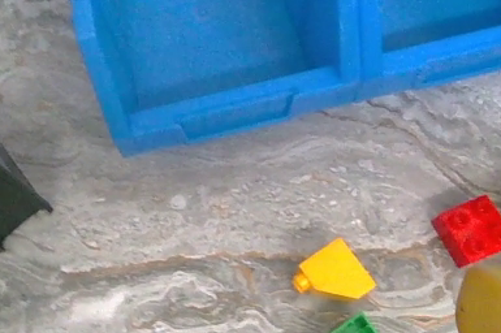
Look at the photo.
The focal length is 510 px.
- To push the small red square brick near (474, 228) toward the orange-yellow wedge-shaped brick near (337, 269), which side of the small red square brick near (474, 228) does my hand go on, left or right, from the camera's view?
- Right.
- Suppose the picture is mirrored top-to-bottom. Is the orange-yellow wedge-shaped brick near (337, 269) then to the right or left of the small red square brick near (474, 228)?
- Left.
